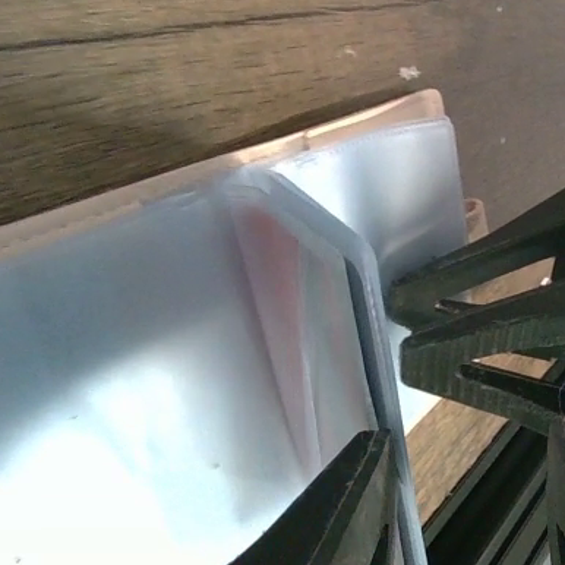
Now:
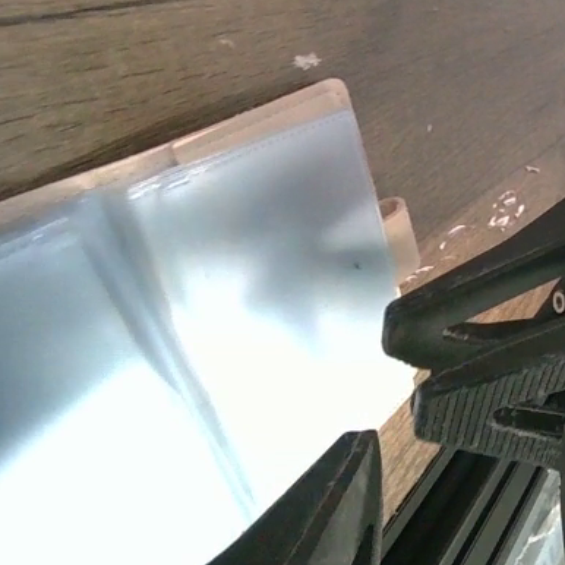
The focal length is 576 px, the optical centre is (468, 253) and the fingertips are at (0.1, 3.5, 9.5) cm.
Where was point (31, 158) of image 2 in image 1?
[205, 135]
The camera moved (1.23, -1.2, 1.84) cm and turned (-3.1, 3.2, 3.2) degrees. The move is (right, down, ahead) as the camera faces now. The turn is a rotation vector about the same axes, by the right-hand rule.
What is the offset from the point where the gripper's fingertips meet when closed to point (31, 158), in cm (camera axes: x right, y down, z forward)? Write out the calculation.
Match in image 1: (205, 135)
Lens distortion: small
With the camera's turn undone = (205, 135) rotated by (3.1, -3.2, -3.2) degrees = (154, 115)
Parallax in x = 154 - 31 = 123 px
Pixels from centre = 154 - 468 = -314 px
Depth = (focal length * move right - pixels from centre * move ahead) / parallax = (576 * 1.23 - (-314) * 1.84) / 123 = (708.48 - (-577.76)) / 123 = 1286.24 / 123 = 10.5 cm
Right of the camera ~ -8.1 cm
Down from the camera ~ -1.8 cm
Offset = (right, down, depth) - fingertips = (-8.1, -1.8, 10.5) - (0.1, 3.5, 9.5) = (-8.2, -5.3, 1.0) cm
Between the fingers? no
